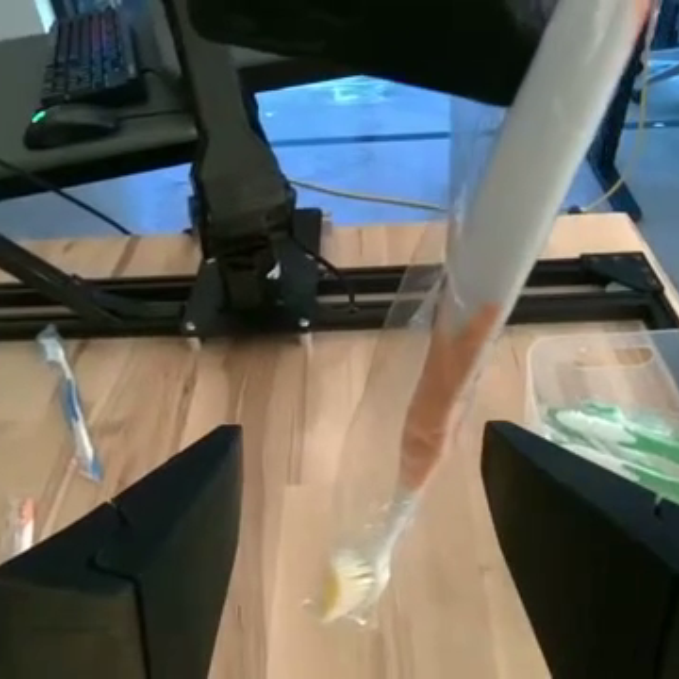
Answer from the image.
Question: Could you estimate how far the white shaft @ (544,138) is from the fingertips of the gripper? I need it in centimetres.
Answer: Approximately 5.7 cm.

